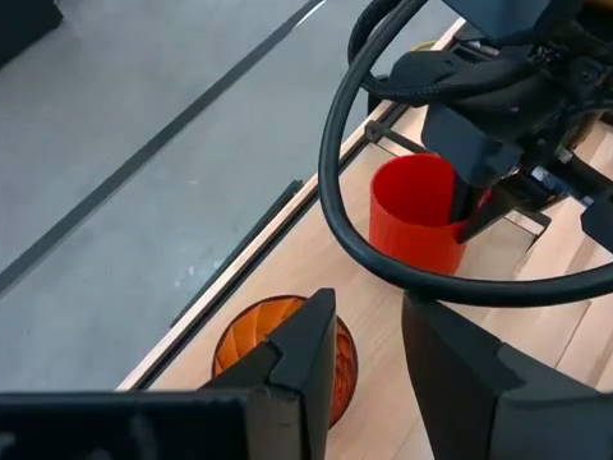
Less than 4 m from the camera: is that where point (282, 60) is?
yep
Which of these is closer to the viewer: the orange cup near (258, 322) or point (33, 68)?
orange cup near (258, 322)
Given point (155, 290) and point (313, 225), return the one farther from the camera.
point (155, 290)
Tell me how far into the scene point (113, 87) sits, measured from the camera. Answer in m.
2.00
From where this photo was taken, how far away is point (317, 83)? Answer in m.
1.86
